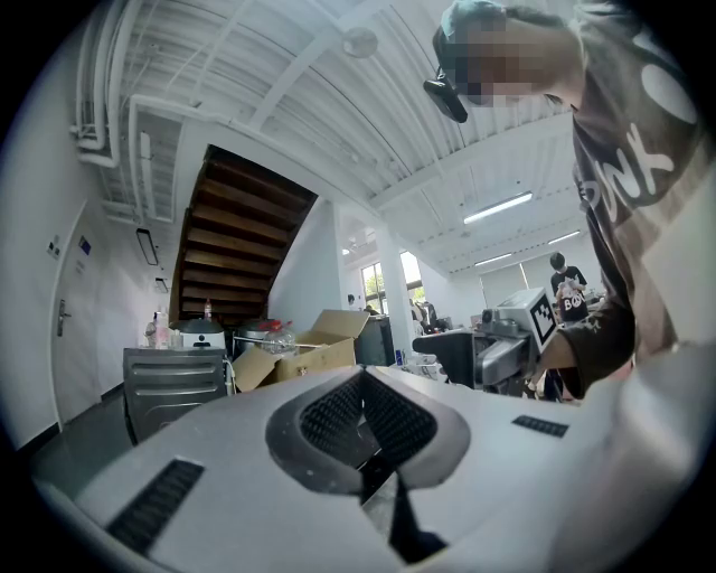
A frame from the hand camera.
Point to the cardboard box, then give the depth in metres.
(304, 354), 0.91 m
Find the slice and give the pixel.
The camera can't see the slice from here.
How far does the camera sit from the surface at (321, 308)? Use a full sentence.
The surface at (321, 308) has a depth from the camera of 1.78 m.
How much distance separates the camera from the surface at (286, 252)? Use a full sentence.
Relative to the camera, the surface at (286, 252) sits at a depth of 2.18 m.
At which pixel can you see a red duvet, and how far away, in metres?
I don't see any red duvet in this image.
